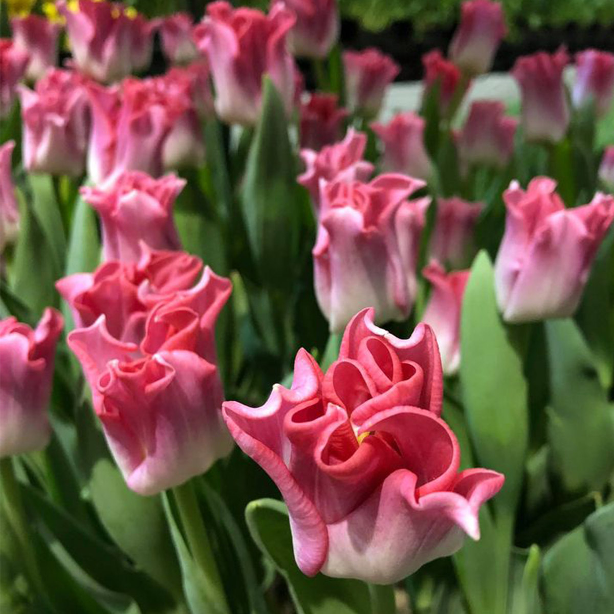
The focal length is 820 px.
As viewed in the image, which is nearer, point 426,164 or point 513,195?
point 513,195

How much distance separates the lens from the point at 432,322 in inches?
18.6

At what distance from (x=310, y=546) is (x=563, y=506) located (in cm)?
29

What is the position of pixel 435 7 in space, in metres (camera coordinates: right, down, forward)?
(0.47, -1.09, 2.99)

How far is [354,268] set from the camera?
38cm

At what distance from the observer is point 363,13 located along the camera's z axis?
2.83 m

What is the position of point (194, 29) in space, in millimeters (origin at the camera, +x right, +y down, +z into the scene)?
(-91, -225, 665)

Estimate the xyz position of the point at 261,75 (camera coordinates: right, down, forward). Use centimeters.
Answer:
(-3, -17, 60)

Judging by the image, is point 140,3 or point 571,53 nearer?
point 140,3

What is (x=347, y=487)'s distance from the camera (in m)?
0.21

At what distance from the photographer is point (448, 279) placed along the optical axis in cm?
47

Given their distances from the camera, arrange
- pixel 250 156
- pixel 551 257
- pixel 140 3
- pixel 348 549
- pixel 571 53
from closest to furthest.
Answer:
pixel 348 549
pixel 551 257
pixel 250 156
pixel 140 3
pixel 571 53

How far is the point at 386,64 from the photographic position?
869mm

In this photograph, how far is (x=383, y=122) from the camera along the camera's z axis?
1.91 m

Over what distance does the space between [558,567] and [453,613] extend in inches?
3.7

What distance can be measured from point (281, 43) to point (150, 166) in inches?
5.8

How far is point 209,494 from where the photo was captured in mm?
405

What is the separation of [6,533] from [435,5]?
116 inches

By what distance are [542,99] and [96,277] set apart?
1.66ft

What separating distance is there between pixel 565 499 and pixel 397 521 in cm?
32

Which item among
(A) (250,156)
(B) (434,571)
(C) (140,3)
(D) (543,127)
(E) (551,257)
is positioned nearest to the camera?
(E) (551,257)

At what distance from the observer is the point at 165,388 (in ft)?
0.96

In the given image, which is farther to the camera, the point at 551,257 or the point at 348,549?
the point at 551,257
